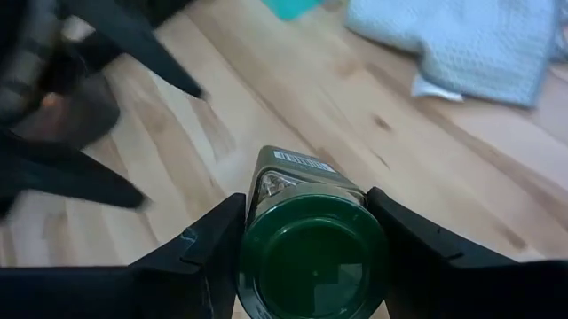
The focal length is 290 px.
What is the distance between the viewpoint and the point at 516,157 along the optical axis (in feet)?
0.813

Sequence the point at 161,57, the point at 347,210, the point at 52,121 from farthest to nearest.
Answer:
the point at 52,121
the point at 161,57
the point at 347,210

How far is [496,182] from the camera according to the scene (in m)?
0.244

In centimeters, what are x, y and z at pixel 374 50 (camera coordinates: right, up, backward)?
(10.7, 12.6, -33.5)

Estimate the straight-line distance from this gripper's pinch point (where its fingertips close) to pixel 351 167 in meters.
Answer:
0.184

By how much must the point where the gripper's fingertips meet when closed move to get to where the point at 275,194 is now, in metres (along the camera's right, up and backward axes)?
(-0.013, 0.007, 0.021)

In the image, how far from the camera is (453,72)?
0.273 metres

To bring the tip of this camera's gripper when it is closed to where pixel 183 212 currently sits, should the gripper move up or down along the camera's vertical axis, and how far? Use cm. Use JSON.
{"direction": "down", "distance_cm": 4.1}

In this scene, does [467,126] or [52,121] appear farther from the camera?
[52,121]

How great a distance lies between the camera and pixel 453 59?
0.892 ft

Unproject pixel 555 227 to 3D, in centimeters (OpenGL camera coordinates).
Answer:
(21.1, -5.4, -22.0)

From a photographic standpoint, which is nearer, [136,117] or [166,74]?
[166,74]

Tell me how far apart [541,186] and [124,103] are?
48.8 cm

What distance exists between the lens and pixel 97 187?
124 millimetres

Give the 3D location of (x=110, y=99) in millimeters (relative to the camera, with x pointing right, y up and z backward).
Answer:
(-239, 81, -393)

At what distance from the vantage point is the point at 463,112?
0.276m

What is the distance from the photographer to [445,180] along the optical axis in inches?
10.05

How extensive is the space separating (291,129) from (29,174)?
23.4 cm

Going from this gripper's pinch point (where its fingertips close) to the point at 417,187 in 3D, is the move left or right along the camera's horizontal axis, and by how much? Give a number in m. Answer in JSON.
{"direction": "right", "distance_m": 0.111}

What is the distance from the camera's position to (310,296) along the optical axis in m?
0.077

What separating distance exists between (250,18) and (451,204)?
35.5 cm

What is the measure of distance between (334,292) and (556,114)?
29.8 cm

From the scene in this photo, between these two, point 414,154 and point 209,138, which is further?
point 209,138

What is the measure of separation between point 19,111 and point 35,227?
1.000 ft

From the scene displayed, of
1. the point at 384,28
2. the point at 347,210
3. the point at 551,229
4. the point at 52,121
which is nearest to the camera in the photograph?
the point at 347,210

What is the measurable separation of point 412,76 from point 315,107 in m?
0.108

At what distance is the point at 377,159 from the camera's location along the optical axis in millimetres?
280
